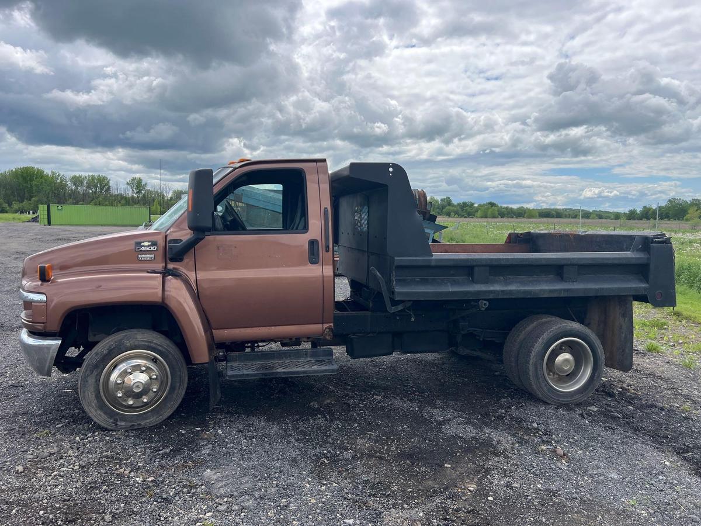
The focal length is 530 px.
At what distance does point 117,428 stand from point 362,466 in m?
2.10

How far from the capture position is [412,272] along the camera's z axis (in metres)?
4.84

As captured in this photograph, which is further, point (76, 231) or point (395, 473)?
point (76, 231)

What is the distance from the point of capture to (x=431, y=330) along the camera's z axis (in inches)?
218

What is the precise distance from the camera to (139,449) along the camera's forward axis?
13.8 feet

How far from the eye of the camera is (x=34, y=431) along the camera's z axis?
14.8 ft

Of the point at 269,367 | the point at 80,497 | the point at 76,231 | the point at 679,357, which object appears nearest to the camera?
the point at 80,497

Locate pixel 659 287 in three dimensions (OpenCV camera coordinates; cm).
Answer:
(308, 25, 529)

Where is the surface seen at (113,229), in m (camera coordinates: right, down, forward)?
(-18.49, -2.62, 41.38)

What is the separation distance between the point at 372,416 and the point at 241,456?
4.42ft

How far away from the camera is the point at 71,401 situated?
5152mm

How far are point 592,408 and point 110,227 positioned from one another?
4826cm

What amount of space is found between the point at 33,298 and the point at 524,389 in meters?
4.72

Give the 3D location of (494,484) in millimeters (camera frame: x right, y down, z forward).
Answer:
(1034, 1588, 3816)

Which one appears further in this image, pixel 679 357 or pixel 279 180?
pixel 679 357

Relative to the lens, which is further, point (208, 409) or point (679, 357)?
point (679, 357)

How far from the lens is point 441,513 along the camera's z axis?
3.44m

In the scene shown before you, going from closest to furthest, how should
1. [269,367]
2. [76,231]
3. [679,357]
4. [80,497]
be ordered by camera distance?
[80,497] → [269,367] → [679,357] → [76,231]

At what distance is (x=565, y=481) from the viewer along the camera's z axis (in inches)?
153

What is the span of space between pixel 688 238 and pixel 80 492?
41.2 meters

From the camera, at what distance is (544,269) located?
512 centimetres

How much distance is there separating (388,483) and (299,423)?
4.08 ft

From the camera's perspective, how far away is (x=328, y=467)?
13.1ft
